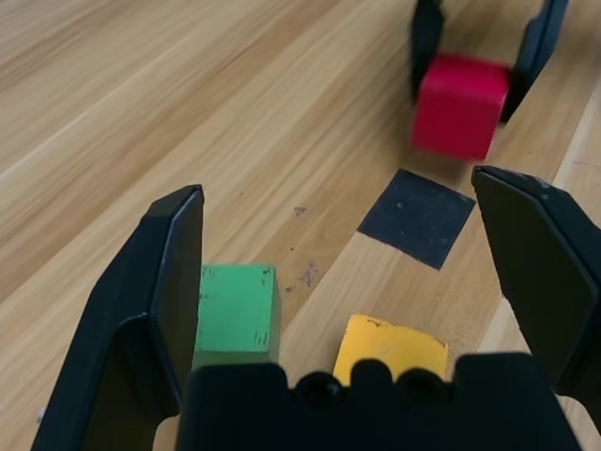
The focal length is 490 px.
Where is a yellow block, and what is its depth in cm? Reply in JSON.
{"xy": [404, 348], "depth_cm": 18.8}
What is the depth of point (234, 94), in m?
0.353
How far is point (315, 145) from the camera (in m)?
0.315
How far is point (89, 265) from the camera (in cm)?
26.5
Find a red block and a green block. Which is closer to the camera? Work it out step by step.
Red block: pixel (464, 91), depth ≈ 23.6 cm
Green block: pixel (238, 332), depth ≈ 19.1 cm
Comparison: 19.1 < 23.6
Closer to the camera: green block
